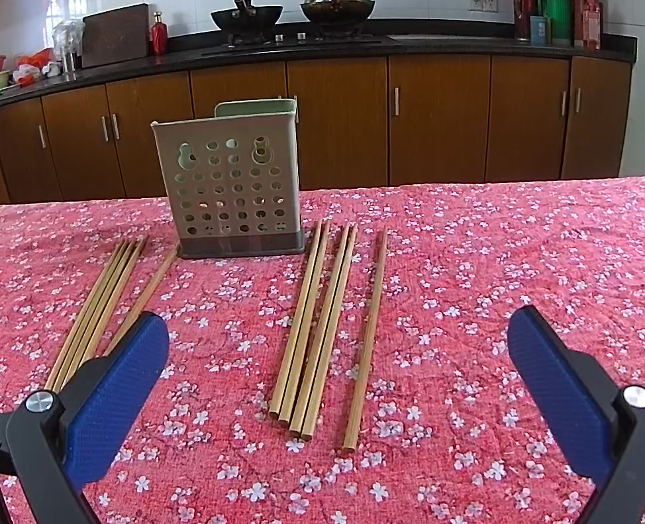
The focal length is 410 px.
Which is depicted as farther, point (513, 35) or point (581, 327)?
point (513, 35)

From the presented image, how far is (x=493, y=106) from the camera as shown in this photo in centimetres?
142.0

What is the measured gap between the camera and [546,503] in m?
0.167

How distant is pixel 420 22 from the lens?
1.718 metres

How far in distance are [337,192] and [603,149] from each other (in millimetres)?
1636

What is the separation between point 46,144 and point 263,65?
3.550 feet

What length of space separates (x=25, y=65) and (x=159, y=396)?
236.6 cm

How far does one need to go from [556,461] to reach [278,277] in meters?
0.269

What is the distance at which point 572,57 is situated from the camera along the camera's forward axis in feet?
4.215

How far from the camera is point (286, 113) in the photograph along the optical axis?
32.6cm

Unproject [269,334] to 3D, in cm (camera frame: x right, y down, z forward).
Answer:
(-4.0, 5.5, 30.4)

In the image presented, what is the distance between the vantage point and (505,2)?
1635 mm

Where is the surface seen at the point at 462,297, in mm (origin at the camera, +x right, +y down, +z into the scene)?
(115, 32, 324)

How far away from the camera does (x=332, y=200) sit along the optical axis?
50.7 centimetres

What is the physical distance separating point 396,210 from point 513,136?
1304 mm

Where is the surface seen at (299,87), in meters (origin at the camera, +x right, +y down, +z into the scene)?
(-0.088, -0.632, 1.396)

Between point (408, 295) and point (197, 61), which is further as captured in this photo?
point (197, 61)

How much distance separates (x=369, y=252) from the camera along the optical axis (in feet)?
1.302

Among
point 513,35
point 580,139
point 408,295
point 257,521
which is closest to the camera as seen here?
point 257,521

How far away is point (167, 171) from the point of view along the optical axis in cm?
35.2

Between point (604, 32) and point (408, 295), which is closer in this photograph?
point (408, 295)

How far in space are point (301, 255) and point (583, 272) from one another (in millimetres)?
275

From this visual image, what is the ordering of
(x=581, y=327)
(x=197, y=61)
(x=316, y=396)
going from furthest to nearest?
(x=197, y=61) → (x=581, y=327) → (x=316, y=396)
